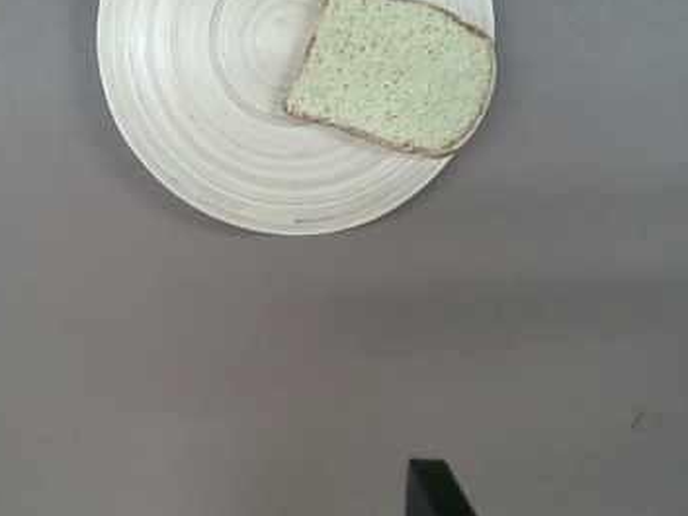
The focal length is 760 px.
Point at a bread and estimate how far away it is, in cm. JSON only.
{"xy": [395, 71], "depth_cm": 57.5}
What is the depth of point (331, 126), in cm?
59.2
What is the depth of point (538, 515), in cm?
67.2
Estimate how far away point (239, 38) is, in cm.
61.0
